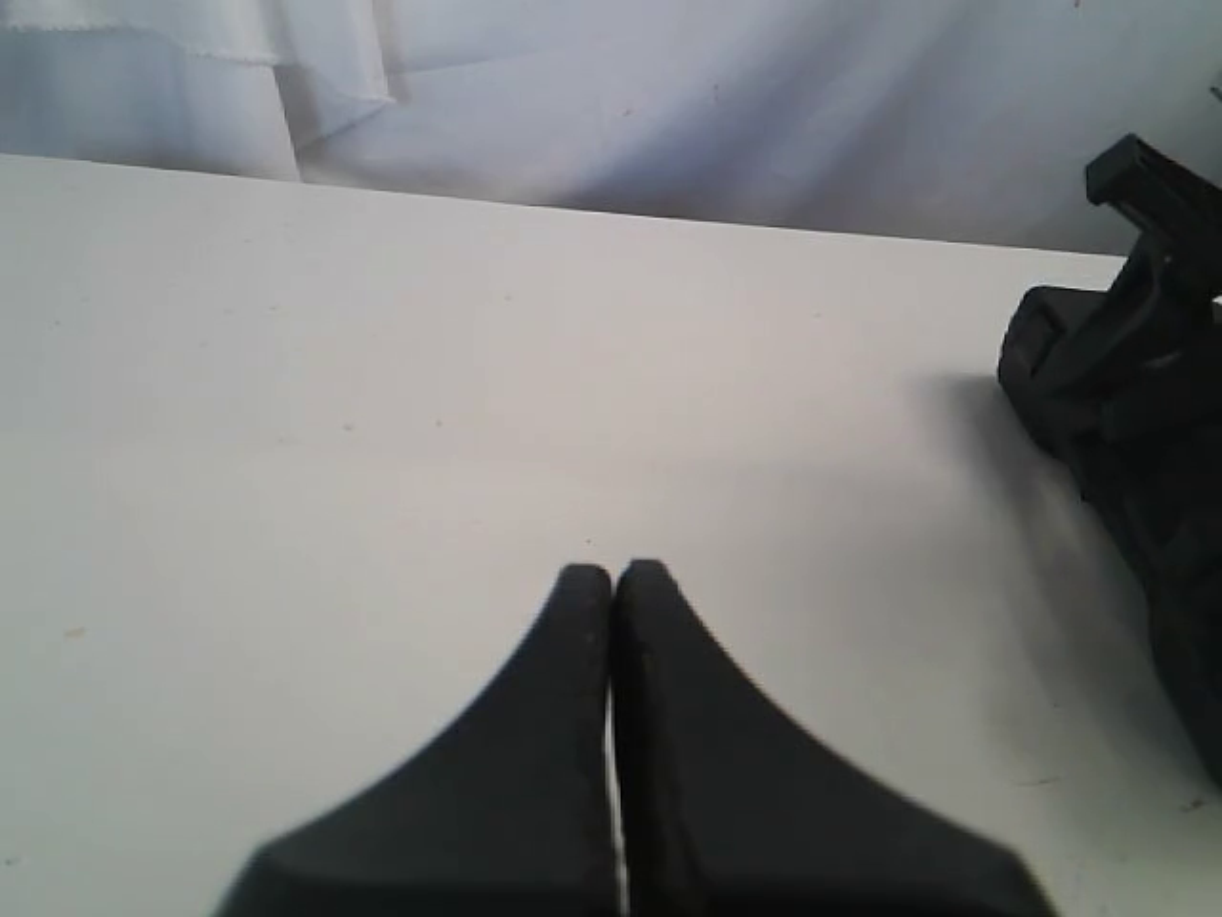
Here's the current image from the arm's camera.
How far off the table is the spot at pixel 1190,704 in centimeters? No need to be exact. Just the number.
2
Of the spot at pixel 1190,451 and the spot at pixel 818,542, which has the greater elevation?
spot at pixel 1190,451
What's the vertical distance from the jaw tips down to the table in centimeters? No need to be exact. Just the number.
17
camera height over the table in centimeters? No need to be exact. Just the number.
26
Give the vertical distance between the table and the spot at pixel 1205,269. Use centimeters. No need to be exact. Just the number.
12
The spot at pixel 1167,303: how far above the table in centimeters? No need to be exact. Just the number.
11
